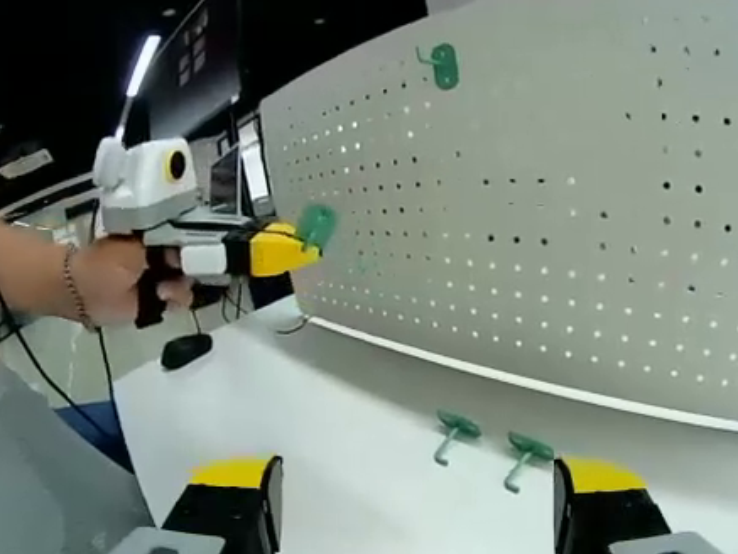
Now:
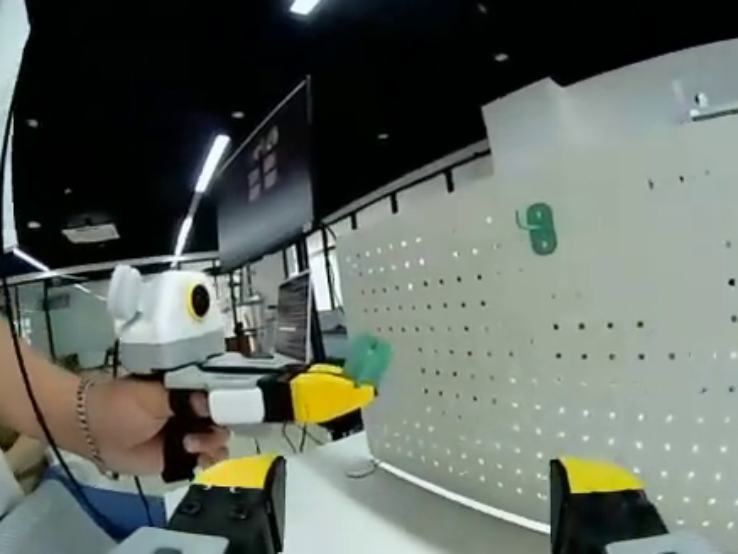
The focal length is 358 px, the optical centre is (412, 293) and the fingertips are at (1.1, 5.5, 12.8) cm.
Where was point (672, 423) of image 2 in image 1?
[603, 283]
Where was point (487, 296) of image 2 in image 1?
[409, 155]
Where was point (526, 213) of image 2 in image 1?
[430, 53]
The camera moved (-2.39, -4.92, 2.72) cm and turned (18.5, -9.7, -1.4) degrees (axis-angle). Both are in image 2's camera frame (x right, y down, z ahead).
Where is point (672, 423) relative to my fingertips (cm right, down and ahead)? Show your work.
Match in image 1: (603, 283)
Lens distortion: too large to triangulate
Depth ~ 21.3 cm
Right of the camera ~ 20.5 cm
Down from the camera ~ 10.2 cm
From the fingertips = (right, down, depth) - fingertips = (20.5, 10.2, 21.3) - (1.1, 5.5, 12.8) = (19.4, 4.7, 8.5) cm
Would the fingertips close on that exact spot? no
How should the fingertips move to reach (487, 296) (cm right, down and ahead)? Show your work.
Match in image 1: (409, 155)
Lens distortion: too large to triangulate
Depth ~ 34.5 cm
Right of the camera = (x - centre x) * depth / focal length = (487 - 412) * 34.5 / 358 = 7.2 cm
Down from the camera = (y - centre y) * depth / focal length = (296 - 293) * 34.5 / 358 = 0.3 cm
From the fingertips = (right, down, depth) - fingertips = (7.2, 0.3, 34.5) - (1.1, 5.5, 12.8) = (6.1, -5.2, 21.7) cm
Would the fingertips close on that exact spot? no
